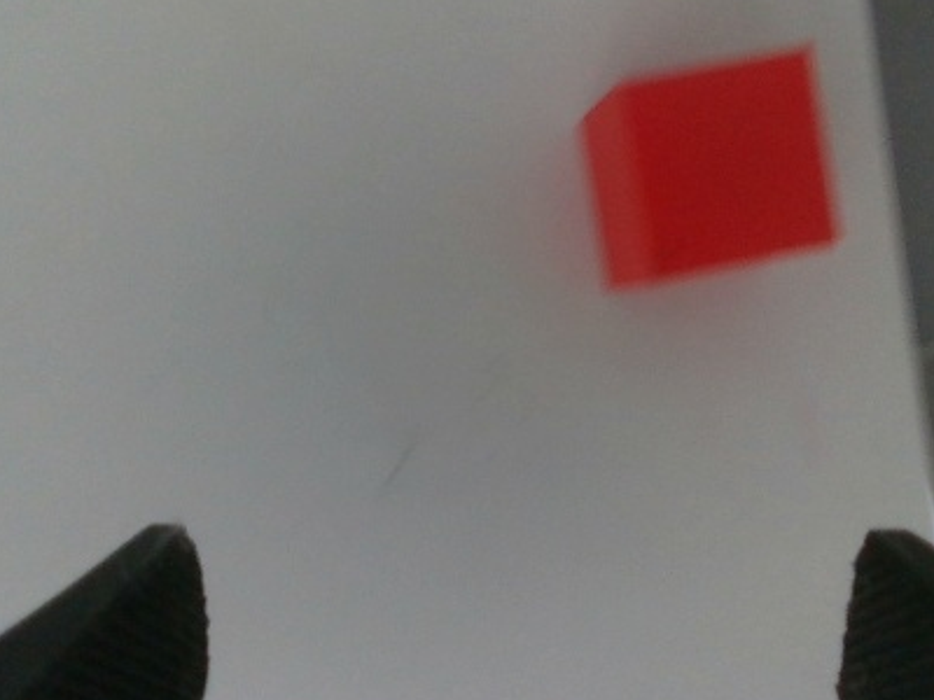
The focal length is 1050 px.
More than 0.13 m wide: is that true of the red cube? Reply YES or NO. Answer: NO
